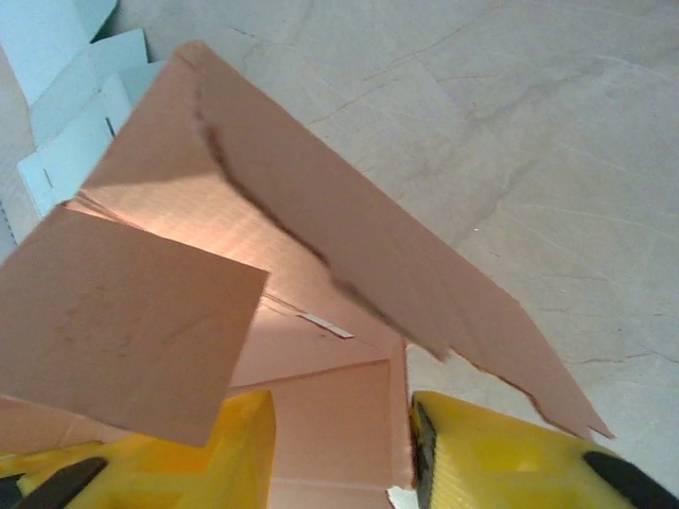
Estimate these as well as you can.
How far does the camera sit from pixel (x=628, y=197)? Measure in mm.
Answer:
165 mm.
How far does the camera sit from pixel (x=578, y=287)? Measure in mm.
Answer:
185 mm.
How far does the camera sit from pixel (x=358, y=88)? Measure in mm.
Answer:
219 mm.
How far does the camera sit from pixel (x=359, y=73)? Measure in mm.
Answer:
217 mm.
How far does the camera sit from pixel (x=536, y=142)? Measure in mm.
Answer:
179 mm.
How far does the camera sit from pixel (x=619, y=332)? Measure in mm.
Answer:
181 mm.
